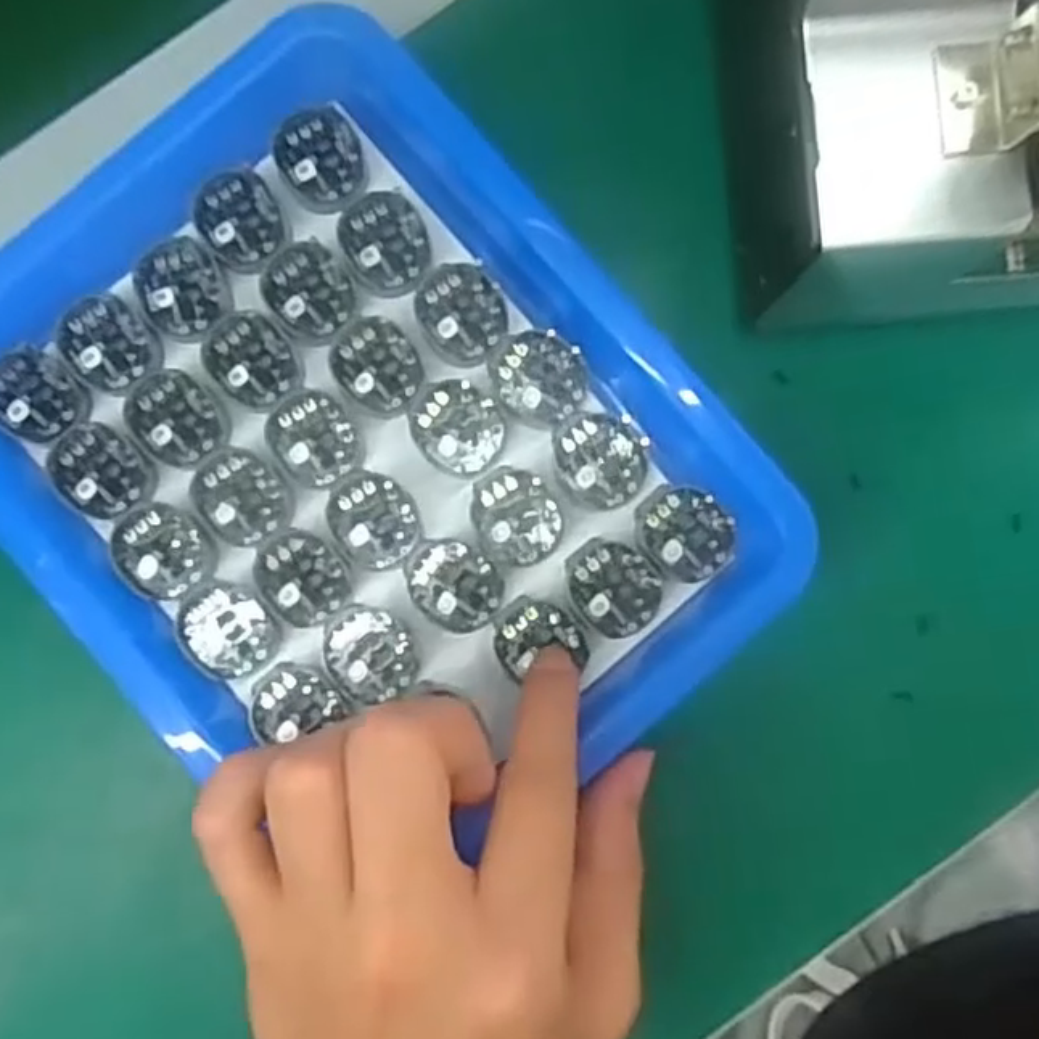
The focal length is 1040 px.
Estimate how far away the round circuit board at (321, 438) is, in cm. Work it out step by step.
Endpoints: (285, 398), (342, 478)
Physical size ≈ 2.8 cm
Apparent size = √((342 - 285)² + (478 - 398)²) = 98 px
Depth = focal length · physical size / apparent size = 1040 · 2.8 / 98 = 29.7 cm
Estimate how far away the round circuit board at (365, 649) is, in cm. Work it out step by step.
Endpoints: (369, 605), (369, 705)
Physical size ≈ 2.8 cm
Apparent size = 705 - 605 = 100 px
Depth = focal length · physical size / apparent size = 1040 · 2.8 / 100 = 29.1 cm
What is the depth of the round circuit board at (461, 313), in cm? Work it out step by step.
Endpoints: (460, 262), (460, 365)
Physical size ≈ 3.0 cm
Apparent size = 365 - 262 = 103 px
Depth = focal length · physical size / apparent size = 1040 · 3.0 / 103 = 30.3 cm
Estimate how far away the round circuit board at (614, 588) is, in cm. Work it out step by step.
Endpoints: (614, 540), (614, 639)
Physical size ≈ 2.8 cm
Apparent size = 639 - 540 = 99 px
Depth = focal length · physical size / apparent size = 1040 · 2.8 / 99 = 29.4 cm
